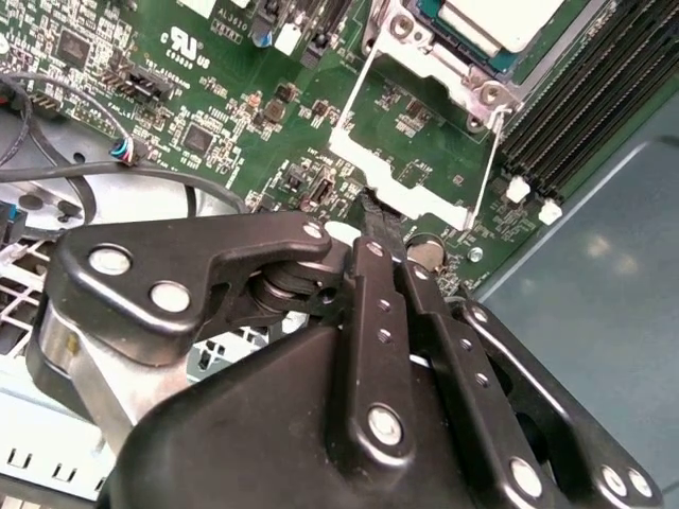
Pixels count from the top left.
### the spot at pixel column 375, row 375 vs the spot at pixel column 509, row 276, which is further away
the spot at pixel column 509, row 276

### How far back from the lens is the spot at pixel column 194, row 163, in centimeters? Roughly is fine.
approx. 20 cm

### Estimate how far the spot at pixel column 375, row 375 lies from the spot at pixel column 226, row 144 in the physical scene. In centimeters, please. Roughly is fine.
approx. 15 cm

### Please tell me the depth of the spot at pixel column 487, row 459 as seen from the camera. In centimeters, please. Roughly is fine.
approx. 7 cm

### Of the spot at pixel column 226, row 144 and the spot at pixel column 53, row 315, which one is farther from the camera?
the spot at pixel column 226, row 144

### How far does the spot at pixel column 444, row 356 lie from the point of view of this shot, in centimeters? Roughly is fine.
approx. 9 cm

